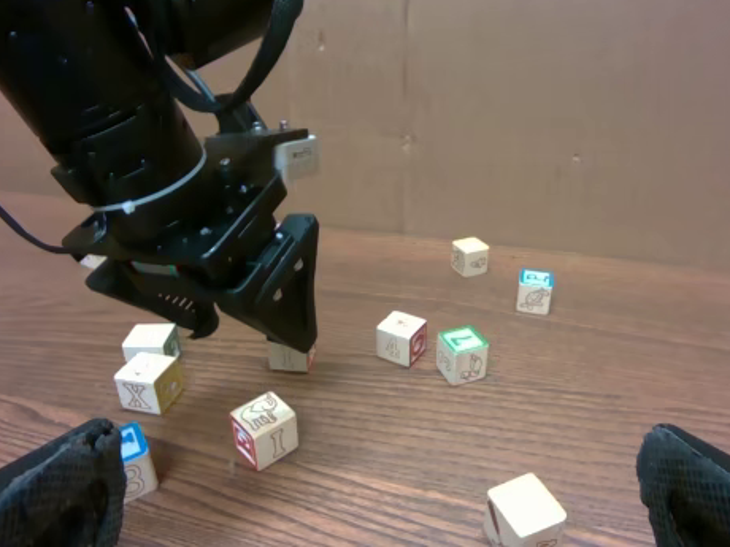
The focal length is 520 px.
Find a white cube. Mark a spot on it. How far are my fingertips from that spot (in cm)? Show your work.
Where the fingertips would meet: at (392, 448), depth ≈ 9.5 cm
White cube: at (522, 516), depth ≈ 25.3 cm
Forward = object depth - fingertip depth = 25.3 - 9.5 = 15.8 cm
Right of the fingertips ≈ 6.4 cm
Down from the fingertips ≈ 9.2 cm
Distance = sqrt(forward^2 + right^2 + down^2) = sqrt(15.8^2 + 6.4^2 + 9.2^2) = 19.4 cm
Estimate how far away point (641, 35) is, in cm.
49.0
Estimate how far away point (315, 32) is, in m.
0.57
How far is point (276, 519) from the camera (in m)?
0.28
